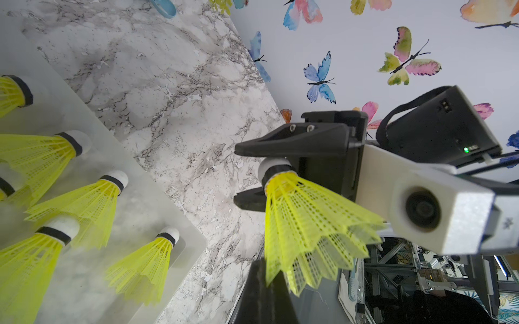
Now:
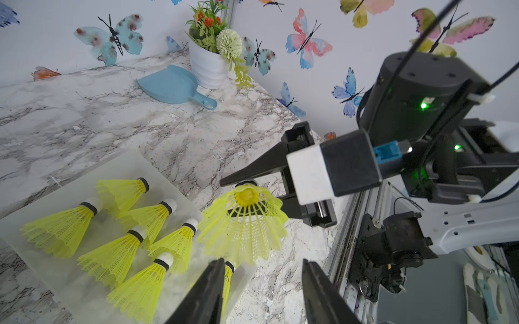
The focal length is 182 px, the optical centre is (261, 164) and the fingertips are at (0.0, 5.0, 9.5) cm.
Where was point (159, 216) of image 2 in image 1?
[58, 159]
